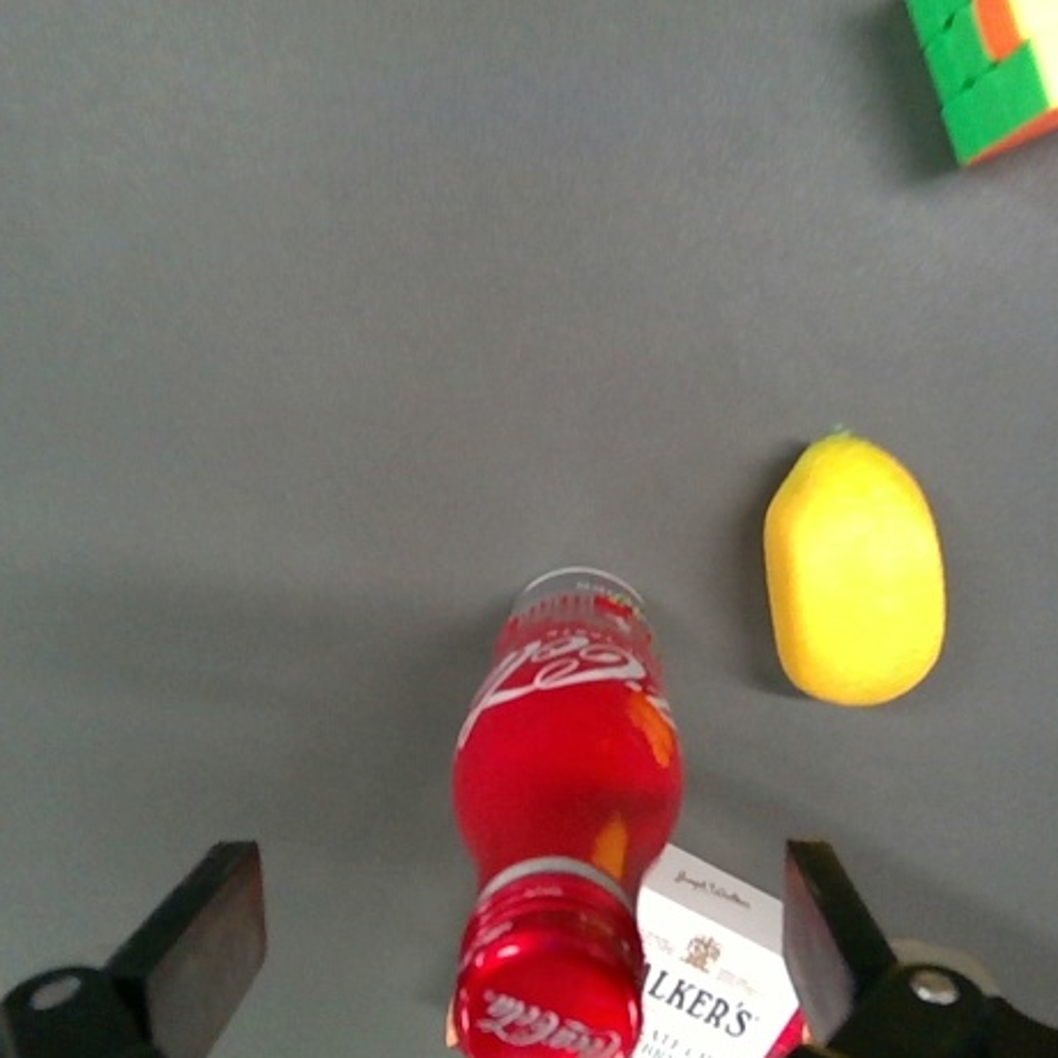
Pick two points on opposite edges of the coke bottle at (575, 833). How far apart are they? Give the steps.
Actual size ~ 4.2 cm
Edge pixels: (463, 833), (670, 833)
Size in pixels = 670 - 463 = 207 px
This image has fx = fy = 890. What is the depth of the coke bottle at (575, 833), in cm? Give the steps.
Distance = focal length * actual size / size in pixels = 890 * 4.2 / 207 = 18.1 cm
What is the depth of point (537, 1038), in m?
0.130
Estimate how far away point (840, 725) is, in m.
0.309
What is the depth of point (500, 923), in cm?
13.6
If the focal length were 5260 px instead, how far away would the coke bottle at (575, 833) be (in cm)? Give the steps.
Distance = focal length * actual size / size in pixels = 5260 * 4.2 / 207 = 106.7 cm
